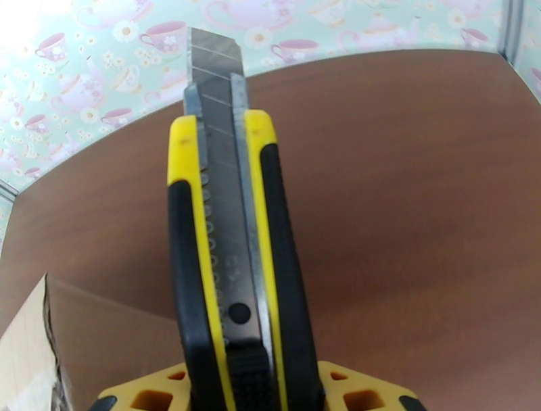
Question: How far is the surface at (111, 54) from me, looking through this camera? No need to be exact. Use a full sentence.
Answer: The distance from the camera to the surface at (111, 54) is 31cm.

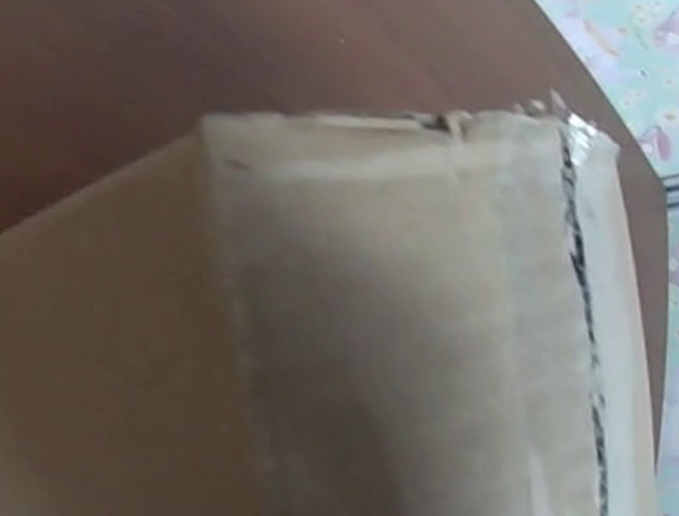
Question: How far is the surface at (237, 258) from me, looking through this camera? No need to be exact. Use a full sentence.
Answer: The distance from the camera to the surface at (237, 258) is 10cm.

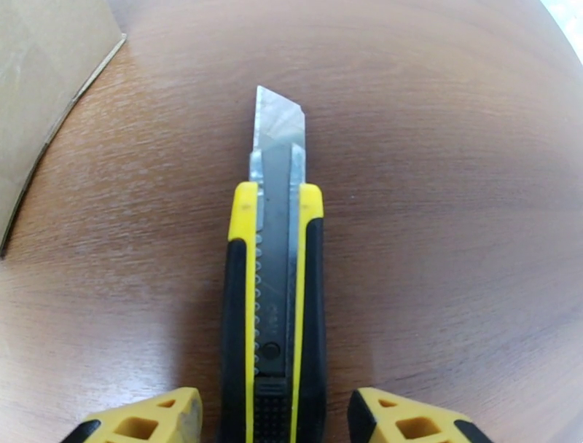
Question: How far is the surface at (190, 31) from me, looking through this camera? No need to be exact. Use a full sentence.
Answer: The distance from the camera to the surface at (190, 31) is 11cm.

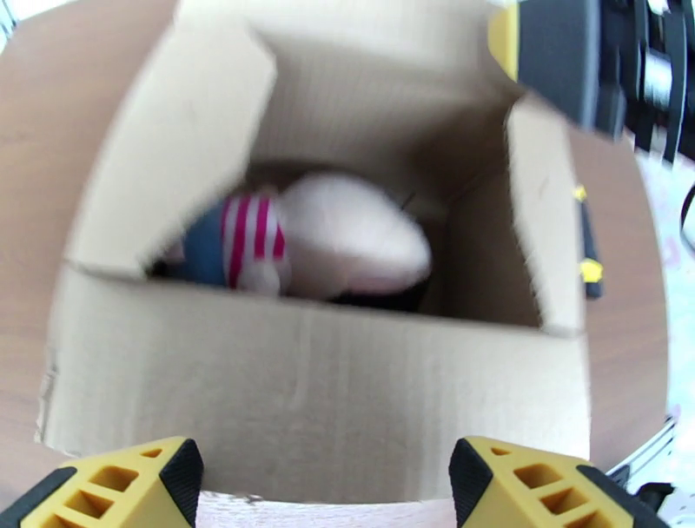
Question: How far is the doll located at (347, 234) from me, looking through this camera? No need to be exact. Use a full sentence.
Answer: The distance from the camera to the doll located at (347, 234) is 19cm.

